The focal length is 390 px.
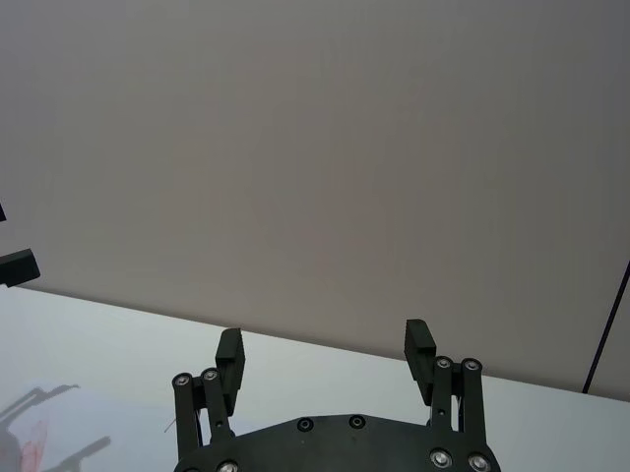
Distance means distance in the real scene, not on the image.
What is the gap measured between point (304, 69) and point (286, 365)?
0.963 ft

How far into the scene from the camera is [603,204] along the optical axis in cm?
32.3

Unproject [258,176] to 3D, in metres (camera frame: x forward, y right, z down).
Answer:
(0.384, -0.058, -0.059)

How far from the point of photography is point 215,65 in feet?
1.139

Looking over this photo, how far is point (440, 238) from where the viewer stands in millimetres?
369

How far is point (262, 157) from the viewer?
0.374 meters

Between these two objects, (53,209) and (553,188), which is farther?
(53,209)

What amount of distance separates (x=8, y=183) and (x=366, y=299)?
0.440 meters

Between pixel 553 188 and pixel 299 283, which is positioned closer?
pixel 553 188

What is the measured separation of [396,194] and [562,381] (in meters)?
0.271

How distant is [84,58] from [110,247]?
20.7 centimetres

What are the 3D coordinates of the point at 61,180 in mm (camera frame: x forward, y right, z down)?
(436, -291, -63)

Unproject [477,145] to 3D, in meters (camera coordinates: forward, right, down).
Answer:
(0.325, 0.136, -0.077)

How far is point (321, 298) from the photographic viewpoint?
42.8cm

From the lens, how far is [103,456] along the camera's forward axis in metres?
0.311

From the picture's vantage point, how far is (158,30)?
346mm

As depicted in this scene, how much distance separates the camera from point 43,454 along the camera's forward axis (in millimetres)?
310

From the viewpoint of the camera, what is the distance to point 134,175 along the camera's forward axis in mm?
414

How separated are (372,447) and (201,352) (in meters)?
0.364

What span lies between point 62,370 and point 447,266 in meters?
0.398
